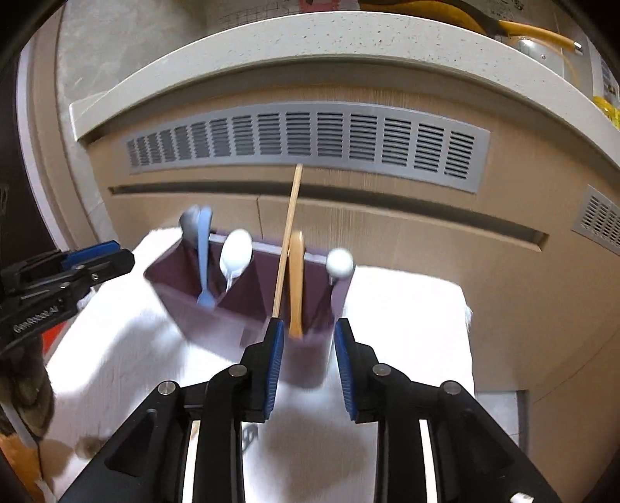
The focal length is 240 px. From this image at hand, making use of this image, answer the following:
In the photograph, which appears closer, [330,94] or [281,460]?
[281,460]

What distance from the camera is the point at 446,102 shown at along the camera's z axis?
0.17 metres

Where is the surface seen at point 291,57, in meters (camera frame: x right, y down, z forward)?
(-0.018, -0.208, 0.175)

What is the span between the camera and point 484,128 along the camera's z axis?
6.82 inches

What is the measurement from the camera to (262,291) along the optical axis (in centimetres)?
24.0

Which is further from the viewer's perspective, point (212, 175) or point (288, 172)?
point (212, 175)

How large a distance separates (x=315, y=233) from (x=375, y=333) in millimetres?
160

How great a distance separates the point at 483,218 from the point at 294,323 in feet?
0.87

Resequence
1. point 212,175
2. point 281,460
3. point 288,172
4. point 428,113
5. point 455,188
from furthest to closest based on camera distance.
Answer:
point 212,175, point 288,172, point 455,188, point 428,113, point 281,460

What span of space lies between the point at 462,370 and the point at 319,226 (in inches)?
10.34

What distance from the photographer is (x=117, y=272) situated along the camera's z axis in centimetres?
13.9

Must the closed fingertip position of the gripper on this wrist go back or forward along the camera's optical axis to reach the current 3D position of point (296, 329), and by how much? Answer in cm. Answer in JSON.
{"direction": "forward", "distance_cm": 8.4}

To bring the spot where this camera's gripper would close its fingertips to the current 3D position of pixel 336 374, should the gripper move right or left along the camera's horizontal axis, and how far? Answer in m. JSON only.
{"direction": "right", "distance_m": 0.028}

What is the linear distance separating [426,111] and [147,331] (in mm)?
426

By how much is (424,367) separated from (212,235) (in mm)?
268

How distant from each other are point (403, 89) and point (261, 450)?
375mm

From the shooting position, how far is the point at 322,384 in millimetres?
213

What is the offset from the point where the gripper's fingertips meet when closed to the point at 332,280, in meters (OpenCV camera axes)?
(0.018, -0.023, 0.055)

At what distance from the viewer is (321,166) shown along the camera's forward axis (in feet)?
0.88

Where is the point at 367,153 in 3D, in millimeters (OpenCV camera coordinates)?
(67, -122, 243)

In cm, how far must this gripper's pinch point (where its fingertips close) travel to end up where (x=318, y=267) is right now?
8.1

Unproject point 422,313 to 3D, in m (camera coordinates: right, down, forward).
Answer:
(0.144, 0.065, 0.272)

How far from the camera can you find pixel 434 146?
0.21 meters

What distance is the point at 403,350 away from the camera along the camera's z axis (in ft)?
0.78

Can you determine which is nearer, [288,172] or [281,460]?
[281,460]

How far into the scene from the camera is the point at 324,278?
0.672 ft

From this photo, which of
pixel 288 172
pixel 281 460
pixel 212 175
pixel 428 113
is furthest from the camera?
pixel 212 175
